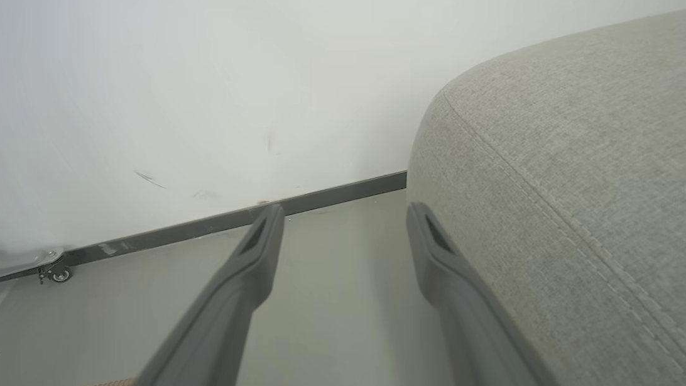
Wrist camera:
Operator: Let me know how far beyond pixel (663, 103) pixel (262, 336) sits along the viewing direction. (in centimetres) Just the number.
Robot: 33.1
